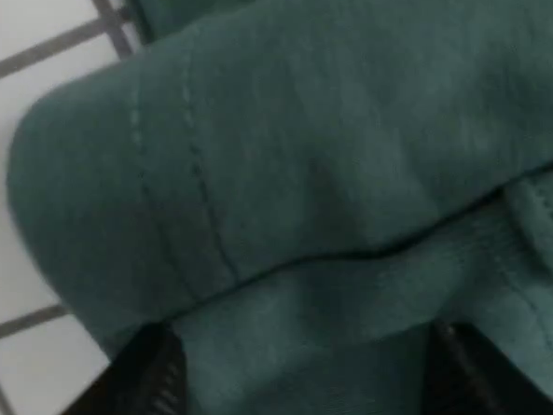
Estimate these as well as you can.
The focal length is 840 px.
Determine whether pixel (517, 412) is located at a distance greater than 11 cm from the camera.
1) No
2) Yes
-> 1)
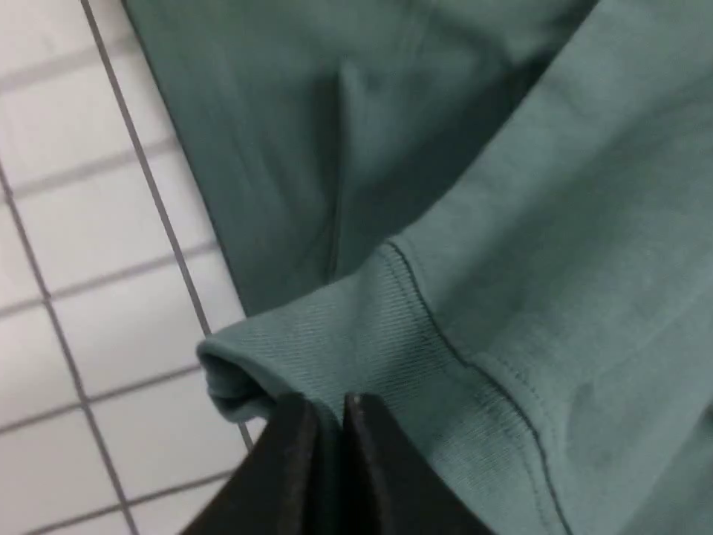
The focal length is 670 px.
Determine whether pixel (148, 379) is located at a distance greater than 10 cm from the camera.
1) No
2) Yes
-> 2)
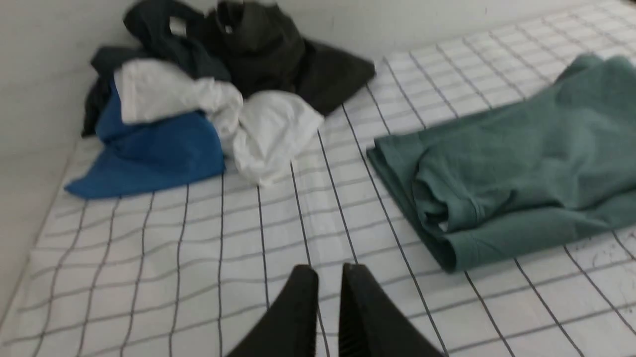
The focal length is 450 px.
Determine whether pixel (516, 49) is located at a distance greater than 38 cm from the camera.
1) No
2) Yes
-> 2)
